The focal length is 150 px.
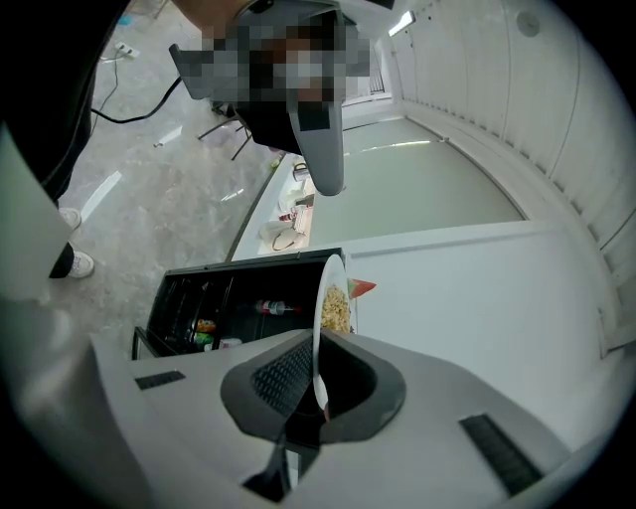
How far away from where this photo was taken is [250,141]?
1480 millimetres

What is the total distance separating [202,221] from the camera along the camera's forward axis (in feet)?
3.097

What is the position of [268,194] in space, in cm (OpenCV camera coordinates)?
(-51.5, -63.4, 145.5)

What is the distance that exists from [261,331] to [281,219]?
0.968 m

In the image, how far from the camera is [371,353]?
0.068 metres

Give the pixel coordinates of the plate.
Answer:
(333, 273)

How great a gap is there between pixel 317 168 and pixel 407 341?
2.031 ft

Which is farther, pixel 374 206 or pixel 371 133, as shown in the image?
pixel 371 133

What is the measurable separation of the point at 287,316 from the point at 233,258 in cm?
75.6

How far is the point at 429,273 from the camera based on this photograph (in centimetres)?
57.7

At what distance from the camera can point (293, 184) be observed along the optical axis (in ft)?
5.418

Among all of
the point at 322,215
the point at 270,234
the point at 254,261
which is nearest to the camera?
the point at 254,261

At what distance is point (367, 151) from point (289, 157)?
1067mm

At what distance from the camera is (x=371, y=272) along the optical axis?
26.73 inches

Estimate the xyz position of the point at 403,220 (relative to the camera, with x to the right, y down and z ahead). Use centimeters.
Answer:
(58.6, -24.2, 93.7)

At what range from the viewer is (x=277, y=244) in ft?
3.568

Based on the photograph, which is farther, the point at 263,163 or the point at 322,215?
the point at 263,163

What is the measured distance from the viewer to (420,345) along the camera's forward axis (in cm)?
43.7
